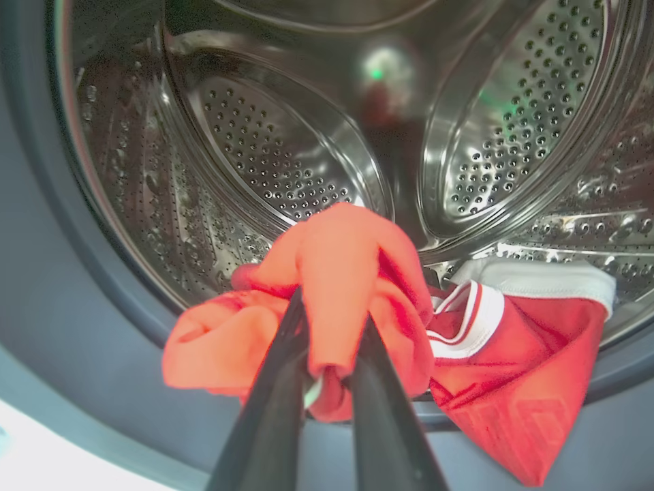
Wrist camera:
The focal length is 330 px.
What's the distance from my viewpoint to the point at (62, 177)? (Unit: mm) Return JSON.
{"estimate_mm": 175}

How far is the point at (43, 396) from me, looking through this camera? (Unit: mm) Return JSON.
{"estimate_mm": 132}

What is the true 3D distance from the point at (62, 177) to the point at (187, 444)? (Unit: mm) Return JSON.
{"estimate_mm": 158}

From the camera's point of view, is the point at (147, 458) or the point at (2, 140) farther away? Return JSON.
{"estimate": "point at (147, 458)"}

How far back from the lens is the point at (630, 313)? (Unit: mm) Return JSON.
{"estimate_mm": 160}

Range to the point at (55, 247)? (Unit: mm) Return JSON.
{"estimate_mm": 161}

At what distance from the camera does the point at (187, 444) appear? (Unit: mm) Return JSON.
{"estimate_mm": 172}

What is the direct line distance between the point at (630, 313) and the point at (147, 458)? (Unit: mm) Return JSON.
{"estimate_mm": 256}

